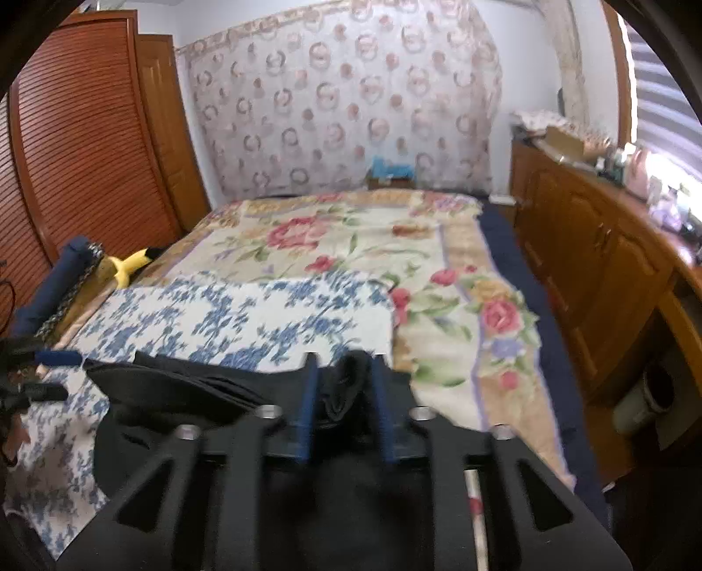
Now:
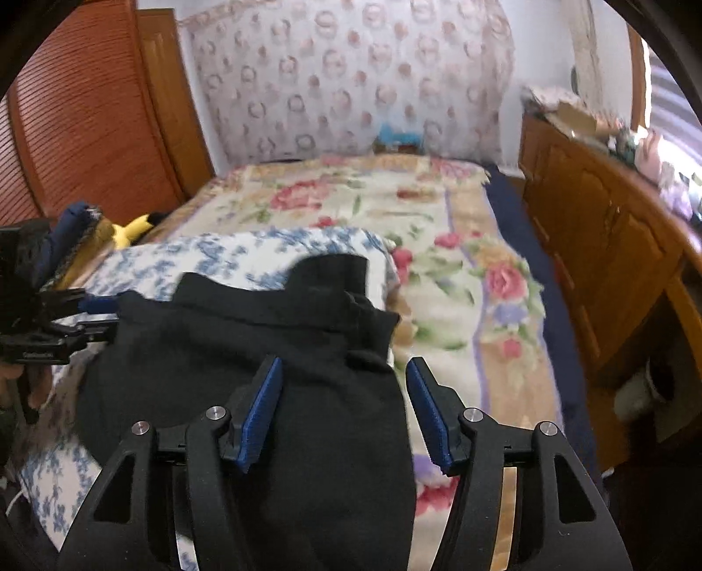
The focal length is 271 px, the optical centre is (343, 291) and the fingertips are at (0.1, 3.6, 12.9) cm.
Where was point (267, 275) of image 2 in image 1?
[279, 331]
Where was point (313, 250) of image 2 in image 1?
[320, 305]
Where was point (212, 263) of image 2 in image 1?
[221, 315]
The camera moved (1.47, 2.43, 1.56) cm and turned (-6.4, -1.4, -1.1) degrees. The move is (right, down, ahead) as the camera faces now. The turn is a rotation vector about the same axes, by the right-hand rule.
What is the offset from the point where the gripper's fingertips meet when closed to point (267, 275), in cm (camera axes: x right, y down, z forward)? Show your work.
Same point in image 1: (279, 331)
Lens distortion: small
With the camera's turn undone = (279, 331) rotated by (6.4, 1.4, 1.1) degrees = (286, 299)
Disparity in y = 299 - 275 = 24 px
Pixels from centre = 299 - 291 = 8 px
Depth = (focal length * move down - pixels from centre * move ahead) / disparity = (271 * 2.43 - 8 * 1.56) / 24 = (658.53 - 12.48) / 24 = 646.05 / 24 = 26.9 cm
Right of the camera: about -7.7 cm
Down from the camera: about -1.6 cm
From the fingertips = (right, down, depth) - fingertips = (-7.7, -1.6, 26.9) - (0.1, 3.6, 12.9) = (-7.8, -5.2, 14.0) cm
If I closed now, would that point be between the fingertips? no
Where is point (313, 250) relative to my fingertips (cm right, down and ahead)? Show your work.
Same point in image 1: (320, 305)
Lens distortion: small
With the camera's turn undone = (320, 305) rotated by (6.4, 1.4, 1.1) degrees = (327, 274)
Disparity in y = 274 - 250 = 24 px
Pixels from centre = 274 - 291 = -17 px
Depth = (focal length * move down - pixels from centre * move ahead) / disparity = (271 * 2.43 - (-17) * 1.56) / 24 = (658.53 - (-26.52)) / 24 = 685.05 / 24 = 28.5 cm
Right of the camera = (x - centre x) * depth / focal length = (313 - 343) * 28.5 / 271 = -3.2 cm
Down from the camera = (y - centre y) * depth / focal length = (250 - 291) * 28.5 / 271 = -4.3 cm
From the fingertips = (right, down, depth) - fingertips = (-3.2, -4.3, 28.5) - (0.1, 3.6, 12.9) = (-3.3, -7.9, 15.6) cm
If I closed now, would that point be between the fingertips? no
